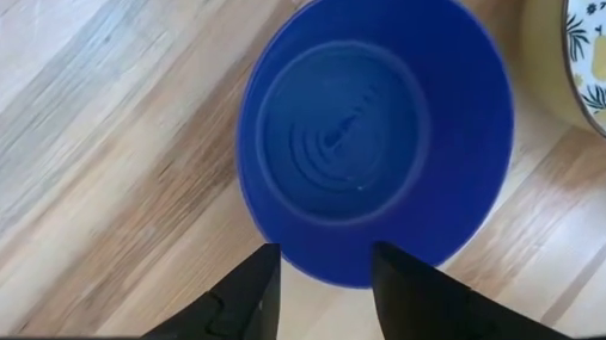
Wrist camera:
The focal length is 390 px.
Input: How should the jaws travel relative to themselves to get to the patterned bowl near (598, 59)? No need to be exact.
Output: Right 6 inches, up 2 inches and forward 5 inches
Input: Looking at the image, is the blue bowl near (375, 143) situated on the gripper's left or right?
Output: Right
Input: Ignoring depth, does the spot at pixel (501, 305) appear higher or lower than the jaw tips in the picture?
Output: Lower
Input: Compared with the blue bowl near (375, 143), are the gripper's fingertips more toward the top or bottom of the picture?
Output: Bottom
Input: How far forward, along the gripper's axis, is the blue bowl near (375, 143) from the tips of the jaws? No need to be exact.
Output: 4 inches
